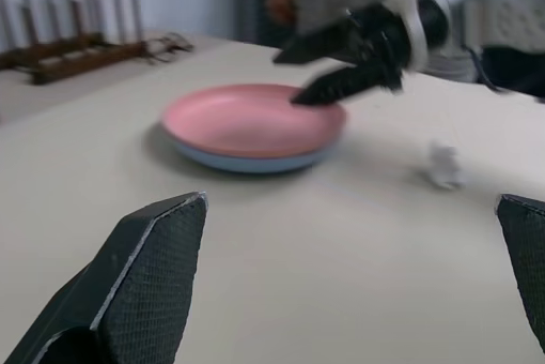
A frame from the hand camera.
Operator: I need the width of the small white scrap. [cm]
Robot: 3.3
Operator: Tell me how far into the scene the light blue plate sits, measured from the camera. [cm]
Robot: 37.1
